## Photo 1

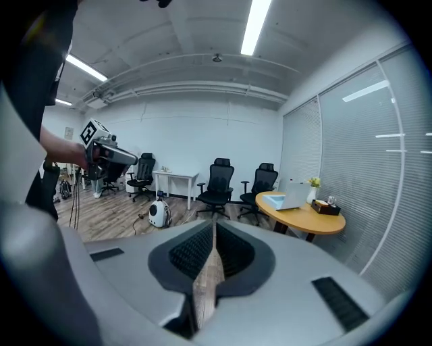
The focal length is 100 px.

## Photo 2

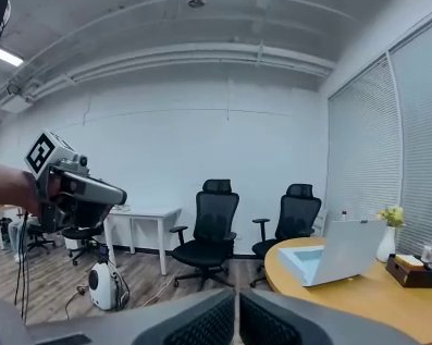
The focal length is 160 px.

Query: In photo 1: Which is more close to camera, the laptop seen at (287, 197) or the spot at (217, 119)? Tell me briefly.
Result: the laptop seen at (287, 197)
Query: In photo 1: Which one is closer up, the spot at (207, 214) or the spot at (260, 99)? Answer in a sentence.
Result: That would be the spot at (207, 214).
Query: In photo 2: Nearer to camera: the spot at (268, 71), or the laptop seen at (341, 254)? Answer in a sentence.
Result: The laptop seen at (341, 254) is nearer.
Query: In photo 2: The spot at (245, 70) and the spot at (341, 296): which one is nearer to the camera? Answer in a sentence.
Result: The spot at (341, 296) is nearer.
